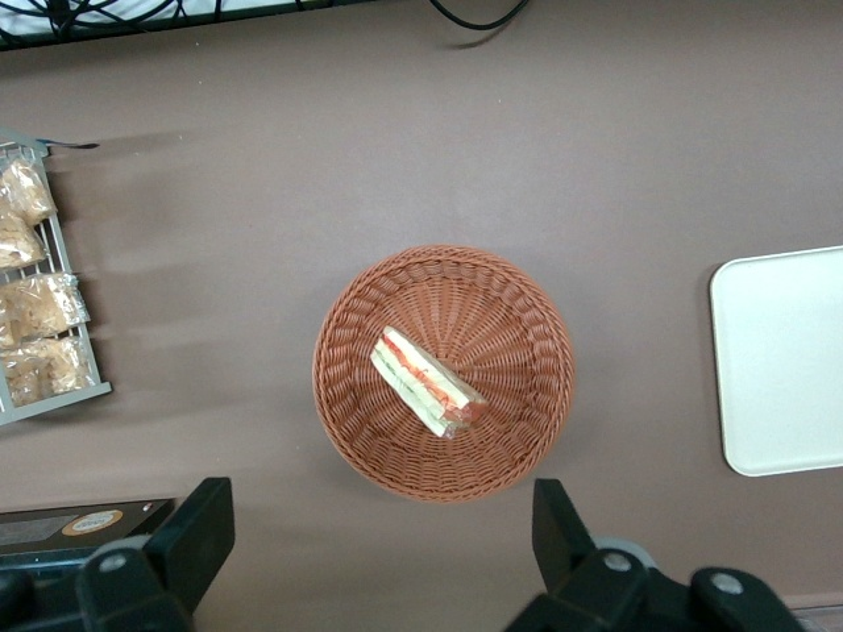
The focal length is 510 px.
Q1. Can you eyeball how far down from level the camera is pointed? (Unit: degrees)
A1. roughly 86°

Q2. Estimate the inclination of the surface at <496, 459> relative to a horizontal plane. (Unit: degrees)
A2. roughly 45°

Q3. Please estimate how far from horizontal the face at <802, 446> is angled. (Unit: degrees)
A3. roughly 0°

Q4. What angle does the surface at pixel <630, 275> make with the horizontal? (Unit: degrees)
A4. roughly 0°

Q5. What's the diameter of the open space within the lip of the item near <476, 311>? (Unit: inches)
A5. roughly 11 inches

